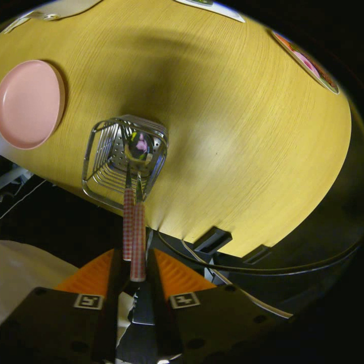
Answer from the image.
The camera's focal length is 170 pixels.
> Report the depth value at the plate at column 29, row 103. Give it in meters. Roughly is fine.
0.17 meters or so.
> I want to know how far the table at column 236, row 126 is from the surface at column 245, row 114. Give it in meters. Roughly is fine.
Close to 0.03 meters.
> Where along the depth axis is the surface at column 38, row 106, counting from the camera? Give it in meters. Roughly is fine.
I'd estimate 0.18 meters.
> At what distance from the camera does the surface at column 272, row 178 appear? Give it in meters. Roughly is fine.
Depth: 0.27 meters.
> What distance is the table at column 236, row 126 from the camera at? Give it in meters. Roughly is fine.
Maybe 0.22 meters.
